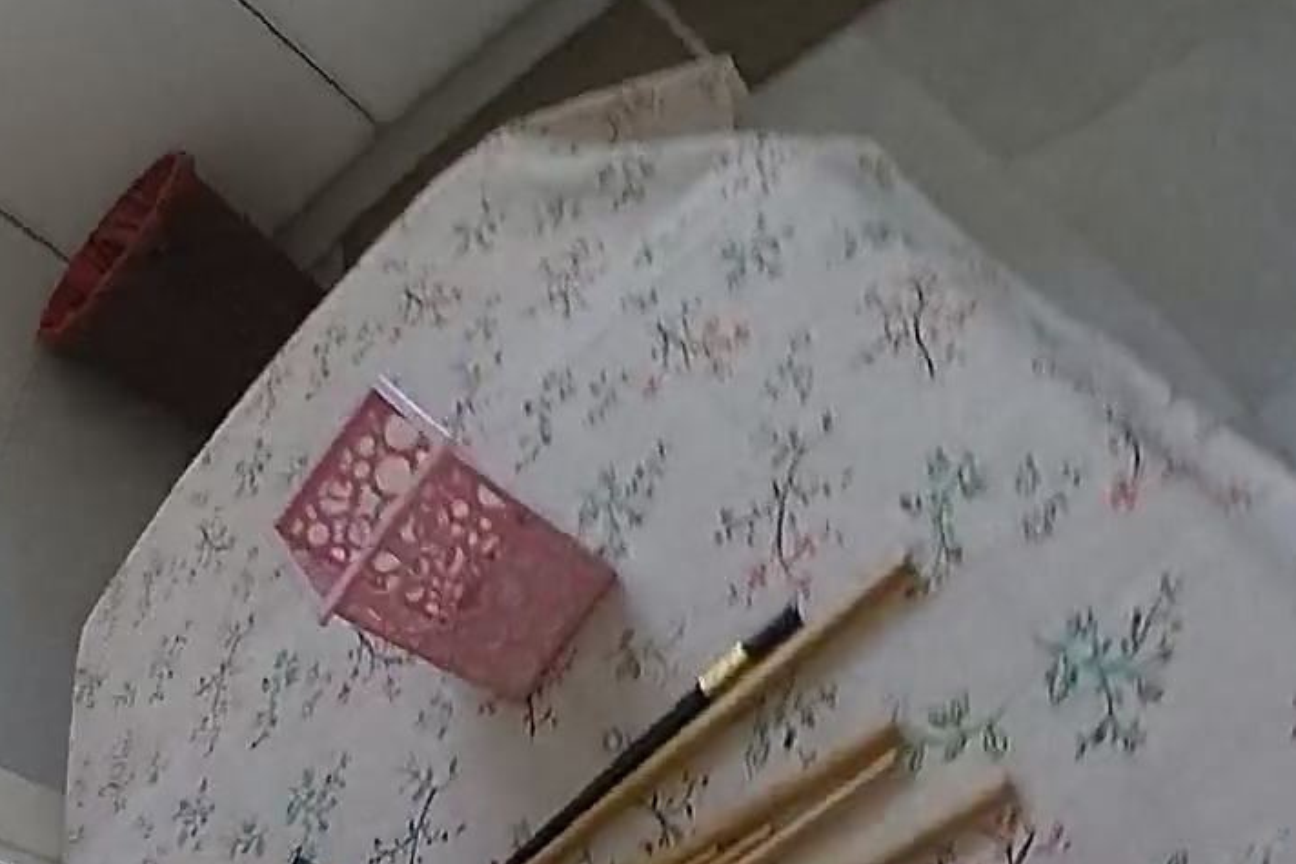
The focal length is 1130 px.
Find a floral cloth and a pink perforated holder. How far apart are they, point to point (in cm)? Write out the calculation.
Floral cloth: pixel (730, 353), depth ≈ 45.9 cm
Pink perforated holder: pixel (406, 542), depth ≈ 36.6 cm
Difference in the image plane ≈ 13.3 cm
Depth difference = 45.9 - 36.6 = 9.3 cm
Straight-line distance = sqrt(difference in the image plane^2 + depth difference^2) = sqrt(13.3^2 + 9.3^2) = 16.2 cm
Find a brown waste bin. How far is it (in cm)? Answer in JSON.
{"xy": [173, 297], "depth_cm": 99.8}
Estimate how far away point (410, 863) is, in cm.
43.1
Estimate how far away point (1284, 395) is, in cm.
61.5
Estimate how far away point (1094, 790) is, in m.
0.307
